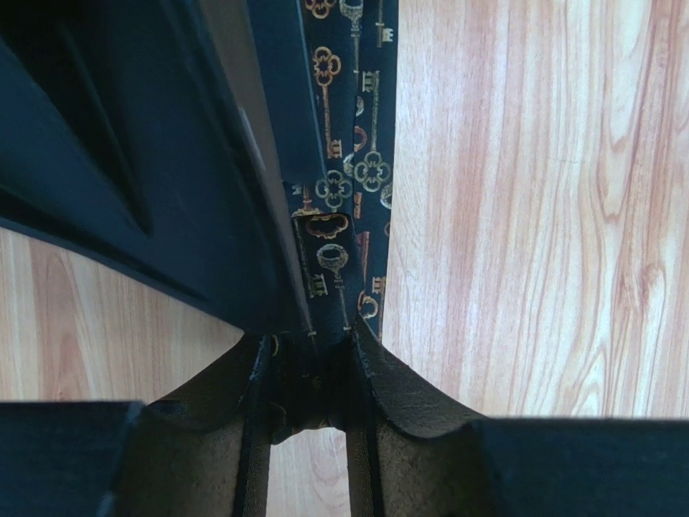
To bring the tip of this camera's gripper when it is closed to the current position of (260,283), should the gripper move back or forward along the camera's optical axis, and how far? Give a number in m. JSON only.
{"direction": "back", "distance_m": 0.065}

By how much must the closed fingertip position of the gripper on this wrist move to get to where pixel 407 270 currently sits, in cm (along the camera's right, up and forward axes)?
(3.2, 1.6, 1.5)

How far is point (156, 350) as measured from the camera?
0.159m

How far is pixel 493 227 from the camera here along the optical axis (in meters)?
0.164

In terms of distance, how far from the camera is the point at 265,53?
11.8 centimetres

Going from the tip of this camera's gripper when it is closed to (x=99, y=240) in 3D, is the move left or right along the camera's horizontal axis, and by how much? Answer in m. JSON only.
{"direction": "left", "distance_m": 0.031}

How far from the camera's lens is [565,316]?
0.172m

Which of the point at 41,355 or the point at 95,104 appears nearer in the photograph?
the point at 95,104

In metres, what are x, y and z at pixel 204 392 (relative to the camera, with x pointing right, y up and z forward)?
(-0.025, -0.024, 0.080)

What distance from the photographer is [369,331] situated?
0.405 feet

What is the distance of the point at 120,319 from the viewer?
15.6 cm

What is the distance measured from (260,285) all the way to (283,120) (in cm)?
5.9

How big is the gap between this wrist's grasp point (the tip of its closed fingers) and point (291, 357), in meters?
0.029

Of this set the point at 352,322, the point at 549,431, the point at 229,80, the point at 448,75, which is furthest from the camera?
the point at 448,75

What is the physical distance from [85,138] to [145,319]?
107 mm

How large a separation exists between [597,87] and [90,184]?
159mm

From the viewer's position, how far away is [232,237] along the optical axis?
0.250ft

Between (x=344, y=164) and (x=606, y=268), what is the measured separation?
0.103m

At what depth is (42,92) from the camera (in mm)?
58

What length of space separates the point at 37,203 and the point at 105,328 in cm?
9.9

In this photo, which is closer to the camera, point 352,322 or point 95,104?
point 95,104

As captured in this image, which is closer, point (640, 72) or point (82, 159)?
point (82, 159)

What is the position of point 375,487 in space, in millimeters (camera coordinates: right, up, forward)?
(5, -37, 75)

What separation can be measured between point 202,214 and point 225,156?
0.039 ft

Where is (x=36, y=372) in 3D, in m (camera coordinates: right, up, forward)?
(-0.108, -0.040, 0.156)

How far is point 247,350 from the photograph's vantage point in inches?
4.16

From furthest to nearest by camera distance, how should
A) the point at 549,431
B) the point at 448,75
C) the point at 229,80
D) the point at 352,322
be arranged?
1. the point at 448,75
2. the point at 352,322
3. the point at 229,80
4. the point at 549,431
